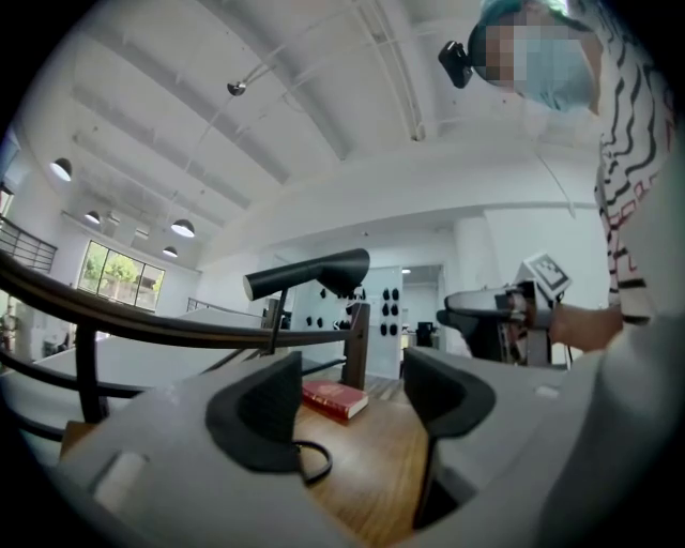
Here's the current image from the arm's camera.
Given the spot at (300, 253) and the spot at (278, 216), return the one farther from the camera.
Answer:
the spot at (300, 253)
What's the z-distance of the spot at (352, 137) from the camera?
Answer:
about 2.14 metres
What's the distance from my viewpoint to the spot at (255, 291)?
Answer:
about 0.25 metres
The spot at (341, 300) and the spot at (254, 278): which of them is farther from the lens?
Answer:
the spot at (341, 300)
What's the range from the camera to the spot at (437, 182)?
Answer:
about 1.59 metres
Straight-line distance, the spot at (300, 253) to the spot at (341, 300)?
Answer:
about 1.60 metres
